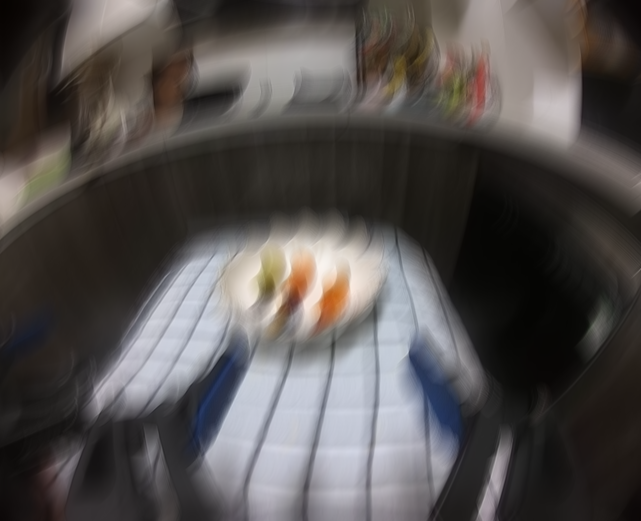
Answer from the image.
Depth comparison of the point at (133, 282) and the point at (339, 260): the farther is the point at (133, 282).
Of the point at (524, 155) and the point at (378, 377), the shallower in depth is the point at (378, 377).
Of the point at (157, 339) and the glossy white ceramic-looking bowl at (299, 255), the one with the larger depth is the glossy white ceramic-looking bowl at (299, 255).
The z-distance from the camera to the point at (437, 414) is 0.072 m.
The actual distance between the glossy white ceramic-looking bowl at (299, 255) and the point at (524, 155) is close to 0.574 m.
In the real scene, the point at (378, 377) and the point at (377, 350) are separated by 0.046 m, point to point.
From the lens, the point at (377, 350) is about 0.337 m away.
